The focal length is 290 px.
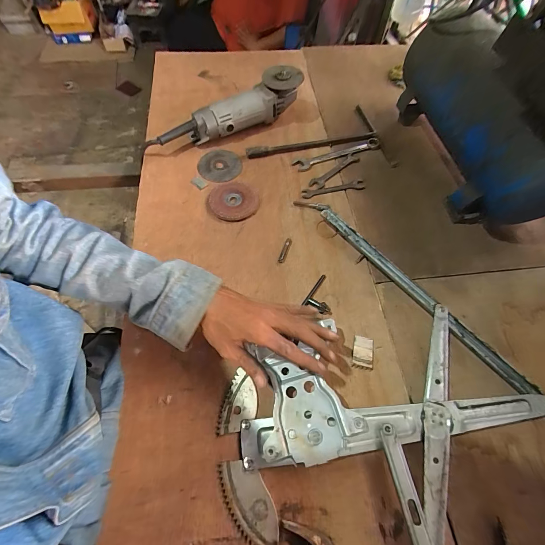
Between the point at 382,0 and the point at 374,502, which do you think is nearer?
the point at 374,502

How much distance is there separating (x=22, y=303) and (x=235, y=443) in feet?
0.947

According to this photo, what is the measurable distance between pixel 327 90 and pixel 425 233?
515 mm

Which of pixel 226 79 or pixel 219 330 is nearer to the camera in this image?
pixel 219 330

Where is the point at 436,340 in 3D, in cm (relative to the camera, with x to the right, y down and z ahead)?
(22.8, 9.4, 39.8)

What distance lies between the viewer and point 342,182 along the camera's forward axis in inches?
21.96

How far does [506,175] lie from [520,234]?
140 millimetres

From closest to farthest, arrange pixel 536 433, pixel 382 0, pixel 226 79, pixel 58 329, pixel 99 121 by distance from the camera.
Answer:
pixel 58 329 < pixel 536 433 < pixel 226 79 < pixel 382 0 < pixel 99 121

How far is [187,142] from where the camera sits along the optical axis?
59.2 centimetres

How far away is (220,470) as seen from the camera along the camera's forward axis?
0.338 meters

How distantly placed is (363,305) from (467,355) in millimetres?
160

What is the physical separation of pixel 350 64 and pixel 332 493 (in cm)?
90.6

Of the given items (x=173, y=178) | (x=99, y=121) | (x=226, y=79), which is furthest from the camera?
(x=99, y=121)

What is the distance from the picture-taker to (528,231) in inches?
20.33

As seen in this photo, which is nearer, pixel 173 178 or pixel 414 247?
pixel 414 247

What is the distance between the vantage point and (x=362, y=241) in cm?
47.6

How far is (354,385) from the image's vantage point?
38.8cm

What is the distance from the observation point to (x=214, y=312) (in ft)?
1.118

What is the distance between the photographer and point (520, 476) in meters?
0.347

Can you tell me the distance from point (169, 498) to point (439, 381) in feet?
1.172

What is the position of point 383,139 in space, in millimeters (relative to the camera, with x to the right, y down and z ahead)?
(237, -284, 614)

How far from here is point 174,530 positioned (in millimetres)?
313

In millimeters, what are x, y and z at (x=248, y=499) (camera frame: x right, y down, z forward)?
(-28, 258, 325)
